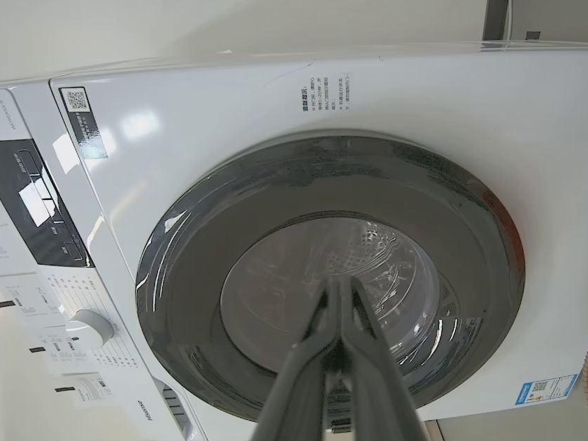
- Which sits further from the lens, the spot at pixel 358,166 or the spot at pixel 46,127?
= spot at pixel 46,127
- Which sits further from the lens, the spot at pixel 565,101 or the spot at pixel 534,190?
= spot at pixel 534,190
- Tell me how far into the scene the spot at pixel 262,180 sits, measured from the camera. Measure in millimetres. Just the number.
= 325
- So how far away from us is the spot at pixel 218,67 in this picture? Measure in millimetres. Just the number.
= 320
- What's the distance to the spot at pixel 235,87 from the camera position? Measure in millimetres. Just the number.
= 326
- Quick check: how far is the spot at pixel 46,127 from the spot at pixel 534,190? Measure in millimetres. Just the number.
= 511
